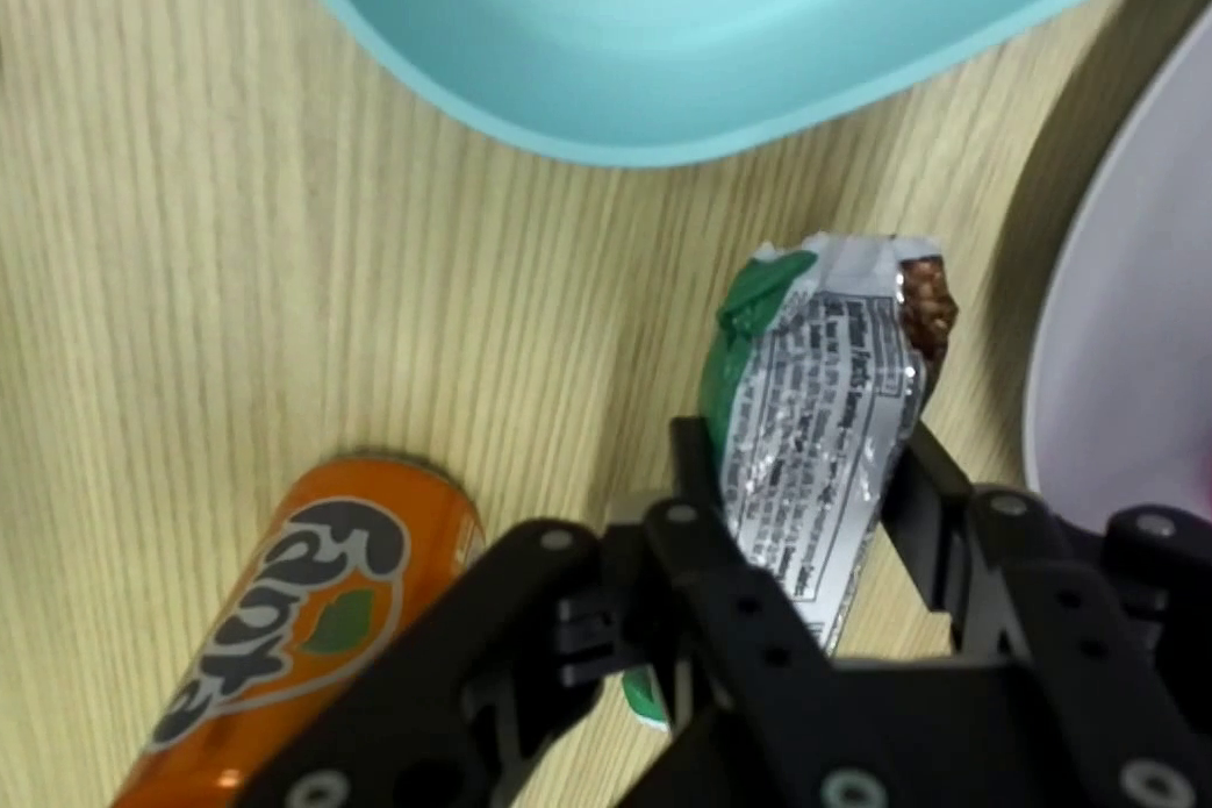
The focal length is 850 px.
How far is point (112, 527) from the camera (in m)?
0.243
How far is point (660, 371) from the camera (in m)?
0.214
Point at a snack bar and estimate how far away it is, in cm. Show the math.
Location: (832, 343)
Edges: (703, 379), (901, 454)
Span in the image = sqrt((901 - 703)**2 + (454 - 379)**2) = 212 px
Real span ~ 3.8 cm
Distance from the camera = focal length * real span / span in the image = 850 * 3.8 / 212 = 15.2 cm
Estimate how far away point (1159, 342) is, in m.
0.208
